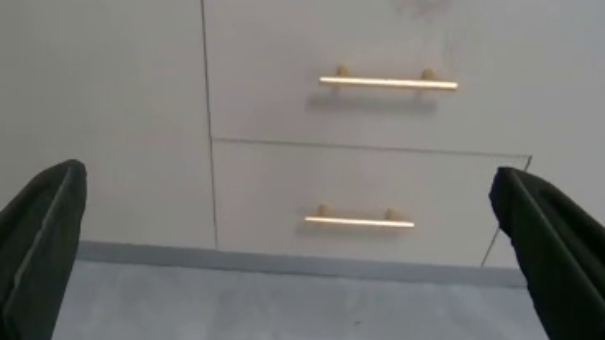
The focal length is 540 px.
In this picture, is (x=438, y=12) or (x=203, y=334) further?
(x=203, y=334)

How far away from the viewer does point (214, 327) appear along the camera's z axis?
78.5 centimetres

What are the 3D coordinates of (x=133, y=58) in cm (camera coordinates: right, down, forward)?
(-18.9, -12.5, 59.2)

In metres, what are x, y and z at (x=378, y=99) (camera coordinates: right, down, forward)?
(0.086, -0.081, 0.634)

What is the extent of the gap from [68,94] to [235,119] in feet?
0.662

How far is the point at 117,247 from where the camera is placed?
0.858 metres

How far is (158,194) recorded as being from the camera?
0.732m

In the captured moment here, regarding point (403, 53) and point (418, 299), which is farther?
point (418, 299)

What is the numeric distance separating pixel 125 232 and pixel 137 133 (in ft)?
0.639

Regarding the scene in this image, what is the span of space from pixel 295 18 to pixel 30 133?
1.210ft

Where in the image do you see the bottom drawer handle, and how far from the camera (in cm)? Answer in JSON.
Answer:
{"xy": [357, 220], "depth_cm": 74.3}

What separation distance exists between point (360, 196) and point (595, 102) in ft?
0.958

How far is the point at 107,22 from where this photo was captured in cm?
56.3

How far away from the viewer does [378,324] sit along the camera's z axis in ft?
2.694

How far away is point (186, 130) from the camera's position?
0.659 meters

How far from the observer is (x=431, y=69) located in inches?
24.04

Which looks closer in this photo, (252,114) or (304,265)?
(252,114)

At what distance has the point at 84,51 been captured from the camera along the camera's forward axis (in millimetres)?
585
